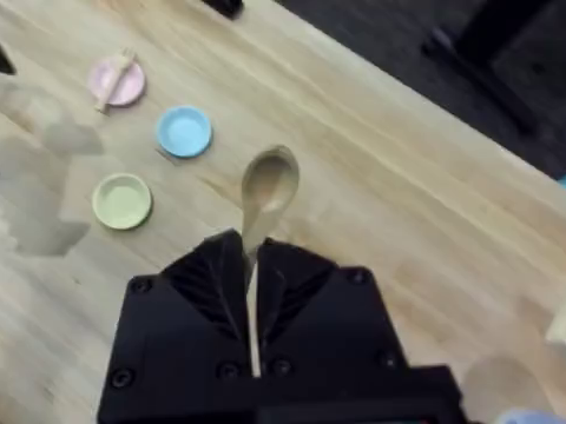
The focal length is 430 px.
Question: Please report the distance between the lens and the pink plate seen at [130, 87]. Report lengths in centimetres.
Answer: About 64.4 centimetres from the camera.

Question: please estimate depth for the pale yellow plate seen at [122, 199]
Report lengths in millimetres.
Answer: Approximately 607 millimetres.

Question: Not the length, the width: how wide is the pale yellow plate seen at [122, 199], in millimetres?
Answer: Roughly 77 millimetres.

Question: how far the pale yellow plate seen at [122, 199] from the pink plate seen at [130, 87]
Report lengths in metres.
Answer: I'd say 0.172 metres.

